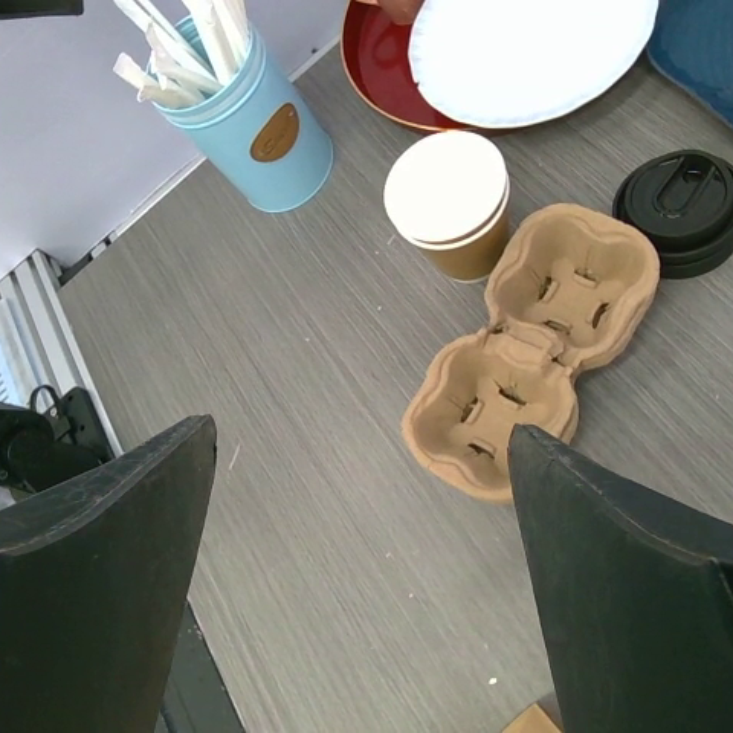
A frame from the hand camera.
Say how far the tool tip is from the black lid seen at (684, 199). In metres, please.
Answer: That's about 0.378 metres.
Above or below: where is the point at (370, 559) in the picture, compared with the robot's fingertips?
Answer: The point at (370, 559) appears below the robot's fingertips in the picture.
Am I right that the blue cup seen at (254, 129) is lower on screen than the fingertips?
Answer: No.
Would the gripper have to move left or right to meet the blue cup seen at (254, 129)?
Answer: Easy: left.
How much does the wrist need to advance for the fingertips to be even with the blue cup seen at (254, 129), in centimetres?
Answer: Approx. 39.3 centimetres.
